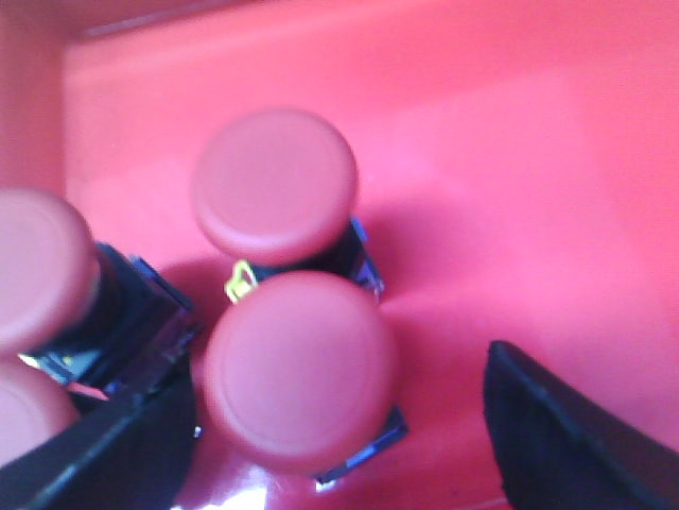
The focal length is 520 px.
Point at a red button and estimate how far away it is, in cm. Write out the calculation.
Pixel: (300, 361)
Edges: (225, 433), (378, 314)
Apparent size = √((378 - 225)² + (433 - 314)²) = 194 px
Physical size ≈ 3.7 cm
Distance from the camera = focal length · physical size / apparent size = 520 · 3.7 / 194 = 9.9 cm
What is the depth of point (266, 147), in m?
0.12
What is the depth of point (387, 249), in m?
0.19
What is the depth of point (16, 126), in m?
0.20
